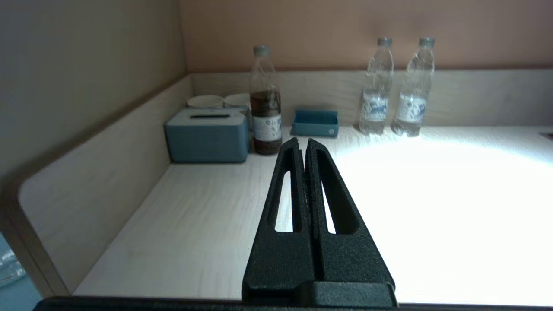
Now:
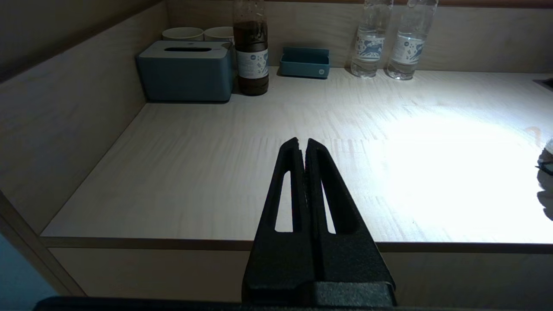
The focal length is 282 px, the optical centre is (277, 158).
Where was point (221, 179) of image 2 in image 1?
[239, 237]
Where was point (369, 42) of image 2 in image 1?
[374, 104]
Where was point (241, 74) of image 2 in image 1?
[257, 136]
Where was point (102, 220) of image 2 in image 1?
[128, 278]
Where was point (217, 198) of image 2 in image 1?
[235, 256]
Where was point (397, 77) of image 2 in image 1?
[404, 134]
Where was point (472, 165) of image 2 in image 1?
[483, 221]
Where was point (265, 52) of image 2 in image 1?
[278, 116]
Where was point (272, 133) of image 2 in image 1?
hidden
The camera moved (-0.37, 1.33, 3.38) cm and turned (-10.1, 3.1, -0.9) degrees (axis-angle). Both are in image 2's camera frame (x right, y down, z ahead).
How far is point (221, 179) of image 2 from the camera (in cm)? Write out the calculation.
Same point in image 1: (239, 237)
Lens distortion: small
Without the rotation = (239, 237) rotated by (10.1, -3.1, 0.9) degrees = (224, 185)
Shift in y = 185 - 179 = 6 px, too small to triangulate
Estimated depth: about 38.6 cm
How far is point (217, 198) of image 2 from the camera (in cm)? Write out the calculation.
Same point in image 1: (235, 256)
Lens distortion: small
Without the rotation = (235, 256) rotated by (10.1, -3.1, 0.9) degrees = (220, 203)
Shift in y = 203 - 198 = 5 px, too small to triangulate
Estimated depth: about 35.8 cm
